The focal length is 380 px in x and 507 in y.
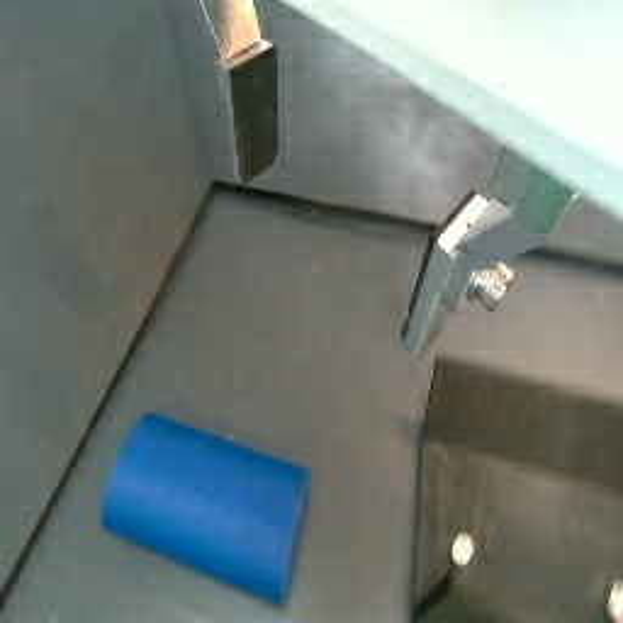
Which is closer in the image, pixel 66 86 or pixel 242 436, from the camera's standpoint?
pixel 242 436

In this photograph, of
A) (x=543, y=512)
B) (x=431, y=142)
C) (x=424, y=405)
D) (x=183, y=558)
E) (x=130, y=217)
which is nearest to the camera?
(x=183, y=558)

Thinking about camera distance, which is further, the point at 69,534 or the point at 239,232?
the point at 239,232

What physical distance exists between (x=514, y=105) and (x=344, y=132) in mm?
283

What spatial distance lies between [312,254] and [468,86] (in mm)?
256

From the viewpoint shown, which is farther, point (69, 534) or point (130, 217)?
point (130, 217)

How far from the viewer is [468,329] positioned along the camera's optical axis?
0.924 feet

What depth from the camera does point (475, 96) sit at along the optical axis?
0.066 m

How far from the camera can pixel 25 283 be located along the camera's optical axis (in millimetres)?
229

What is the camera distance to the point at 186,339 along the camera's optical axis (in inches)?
11.07

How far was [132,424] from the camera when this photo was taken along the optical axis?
24.9 cm

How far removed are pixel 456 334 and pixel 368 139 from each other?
14.4 cm

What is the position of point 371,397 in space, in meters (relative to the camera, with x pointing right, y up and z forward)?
(0.045, -0.042, 0.257)

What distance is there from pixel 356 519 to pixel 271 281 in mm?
151

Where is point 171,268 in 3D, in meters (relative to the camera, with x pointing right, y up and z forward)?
(-0.110, 0.028, 0.314)

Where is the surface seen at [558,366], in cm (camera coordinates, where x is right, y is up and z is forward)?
(17.9, -2.8, 26.6)

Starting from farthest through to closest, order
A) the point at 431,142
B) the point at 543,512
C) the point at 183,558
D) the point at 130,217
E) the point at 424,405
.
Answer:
1. the point at 431,142
2. the point at 130,217
3. the point at 424,405
4. the point at 543,512
5. the point at 183,558

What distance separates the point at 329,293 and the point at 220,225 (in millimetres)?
113

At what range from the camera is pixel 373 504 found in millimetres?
223

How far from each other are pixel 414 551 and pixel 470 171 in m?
0.227

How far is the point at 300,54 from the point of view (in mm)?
330

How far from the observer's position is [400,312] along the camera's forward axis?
290 mm

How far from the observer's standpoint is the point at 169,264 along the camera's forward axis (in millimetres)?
305
